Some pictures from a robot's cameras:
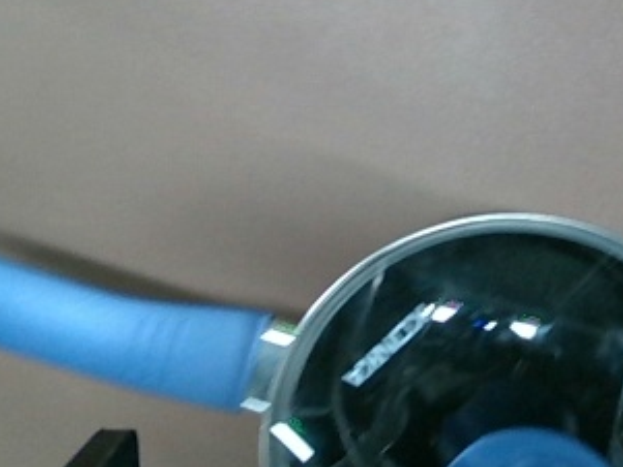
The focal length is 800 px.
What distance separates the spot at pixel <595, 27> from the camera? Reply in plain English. About 334 mm.
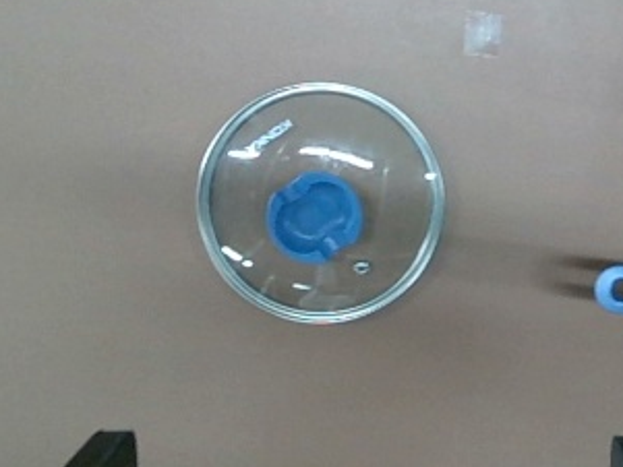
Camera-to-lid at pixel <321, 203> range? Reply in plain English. It's roughly 522 mm from the lens.
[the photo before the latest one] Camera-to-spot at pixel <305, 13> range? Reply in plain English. About 356 mm.
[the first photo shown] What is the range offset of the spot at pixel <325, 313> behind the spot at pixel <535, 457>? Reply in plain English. The gap is 53 mm.
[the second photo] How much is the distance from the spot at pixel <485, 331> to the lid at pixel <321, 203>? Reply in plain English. Looks like 159 mm.
